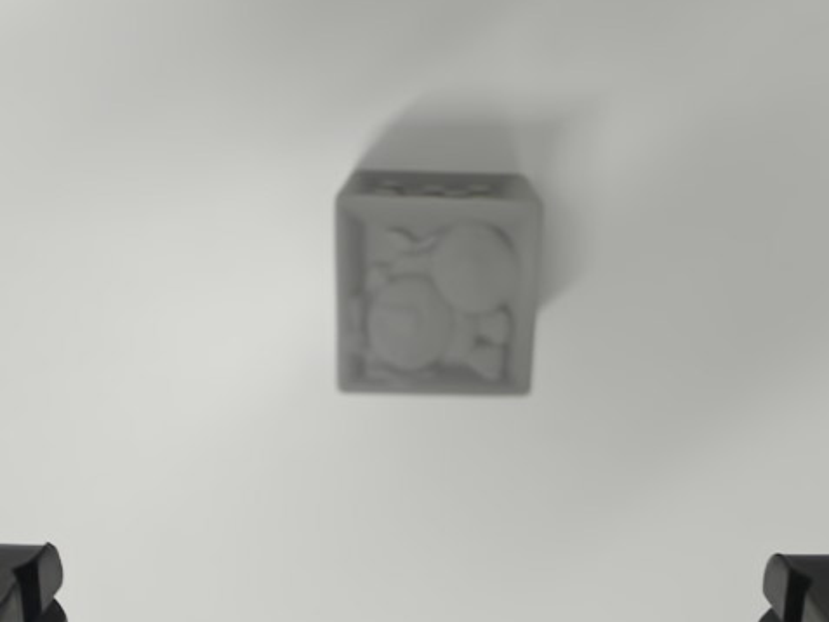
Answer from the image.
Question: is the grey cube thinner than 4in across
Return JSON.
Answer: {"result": true}

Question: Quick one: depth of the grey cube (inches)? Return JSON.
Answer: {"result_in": 9.2}

